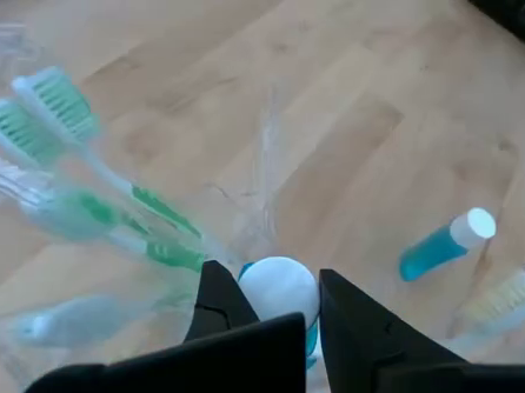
Measured across, the white cap at column 473, row 225 comes to 2.9 cm.
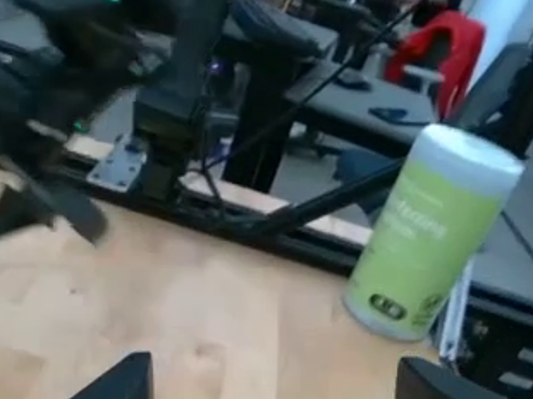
Measured across, the disinfecting wipes canister comes to 9.9 cm.
